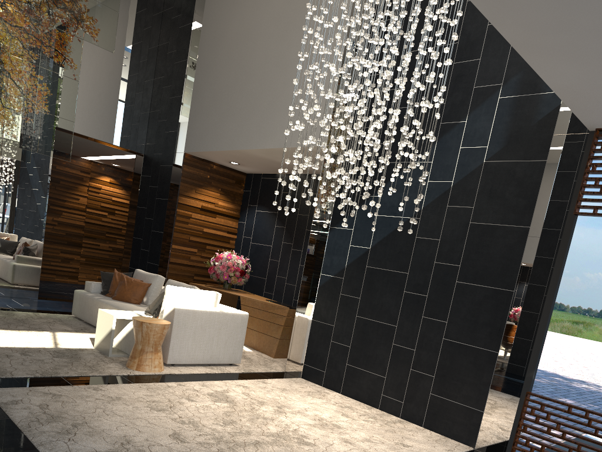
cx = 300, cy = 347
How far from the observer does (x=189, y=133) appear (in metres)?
8.16

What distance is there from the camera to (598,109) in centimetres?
357

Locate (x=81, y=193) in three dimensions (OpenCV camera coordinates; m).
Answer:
(-4.92, -3.45, 11.36)

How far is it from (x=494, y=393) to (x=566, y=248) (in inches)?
53.7

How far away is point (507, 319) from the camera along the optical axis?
4.49m

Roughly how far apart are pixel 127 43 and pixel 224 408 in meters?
7.31

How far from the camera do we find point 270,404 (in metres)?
4.85

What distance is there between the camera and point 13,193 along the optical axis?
25.9 feet

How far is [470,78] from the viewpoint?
4783mm

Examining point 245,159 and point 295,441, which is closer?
point 295,441

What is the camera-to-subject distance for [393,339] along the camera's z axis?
5.34 meters

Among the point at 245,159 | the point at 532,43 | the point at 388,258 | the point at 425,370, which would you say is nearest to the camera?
the point at 532,43

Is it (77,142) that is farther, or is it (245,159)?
(77,142)

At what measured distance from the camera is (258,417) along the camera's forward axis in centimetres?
439

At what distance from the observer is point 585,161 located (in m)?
4.02

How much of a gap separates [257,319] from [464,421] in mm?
3732

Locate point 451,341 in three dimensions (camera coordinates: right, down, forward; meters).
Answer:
(1.45, -0.07, 4.87)

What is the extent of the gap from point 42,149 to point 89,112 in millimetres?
1595

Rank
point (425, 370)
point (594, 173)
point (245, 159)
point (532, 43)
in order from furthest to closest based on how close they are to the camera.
1. point (245, 159)
2. point (425, 370)
3. point (594, 173)
4. point (532, 43)

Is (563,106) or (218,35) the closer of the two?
(563,106)

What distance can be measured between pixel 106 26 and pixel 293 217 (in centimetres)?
384

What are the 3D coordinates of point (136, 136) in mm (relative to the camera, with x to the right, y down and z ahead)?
(-2930, -3756, 9006)

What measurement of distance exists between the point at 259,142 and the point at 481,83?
317 cm
